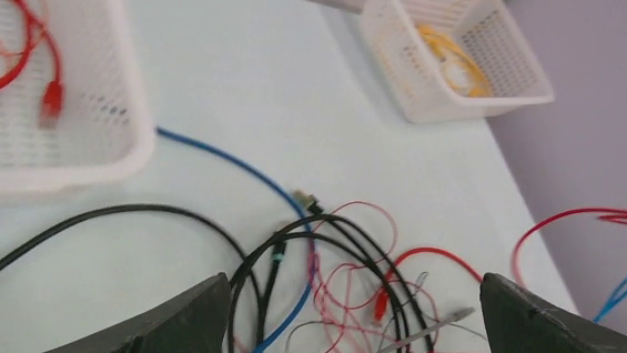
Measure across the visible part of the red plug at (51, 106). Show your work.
True size: about 4.2 cm
Edges: (47, 128), (56, 81)
Size in pixels = sqrt((56 - 47)^2 + (128 - 81)^2) = 48 px
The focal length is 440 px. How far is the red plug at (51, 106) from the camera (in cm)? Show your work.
Depth = focal length * true size / size in pixels = 440 * 4.2 / 48 = 38.5 cm
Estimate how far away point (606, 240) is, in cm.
75.0
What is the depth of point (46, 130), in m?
0.36
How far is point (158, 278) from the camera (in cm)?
36.5
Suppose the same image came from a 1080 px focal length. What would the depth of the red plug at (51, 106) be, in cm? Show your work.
Depth = focal length * true size / size in pixels = 1080 * 4.2 / 48 = 94.5 cm
